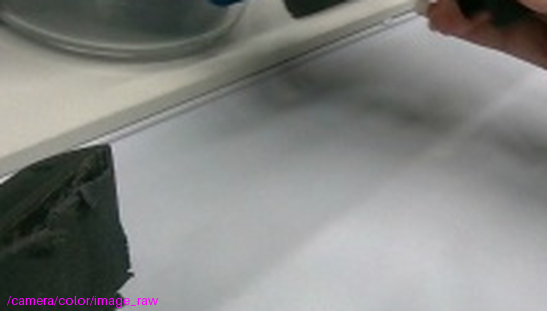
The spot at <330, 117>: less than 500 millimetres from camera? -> Yes.
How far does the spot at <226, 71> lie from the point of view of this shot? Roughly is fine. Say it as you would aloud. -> Two hundred sixty-five millimetres.
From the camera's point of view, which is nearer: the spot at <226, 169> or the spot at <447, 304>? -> The spot at <447, 304>.
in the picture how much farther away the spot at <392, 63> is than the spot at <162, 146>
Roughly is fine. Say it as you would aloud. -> Eighty-one millimetres.
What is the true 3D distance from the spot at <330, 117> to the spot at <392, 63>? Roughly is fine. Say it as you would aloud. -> Seventy-two millimetres.
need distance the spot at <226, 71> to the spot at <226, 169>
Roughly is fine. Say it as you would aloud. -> Fifty-three millimetres.
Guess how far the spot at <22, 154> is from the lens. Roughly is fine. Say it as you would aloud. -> Two hundred nine millimetres.
